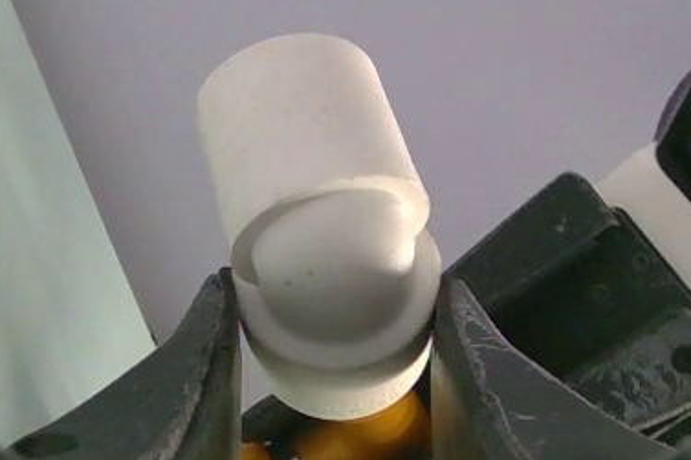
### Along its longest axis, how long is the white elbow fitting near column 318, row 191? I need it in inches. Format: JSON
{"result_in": 2.5}

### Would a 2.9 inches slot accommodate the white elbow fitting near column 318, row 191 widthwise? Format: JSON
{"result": true}

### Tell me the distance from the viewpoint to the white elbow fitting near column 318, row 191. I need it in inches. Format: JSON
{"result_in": 4.6}

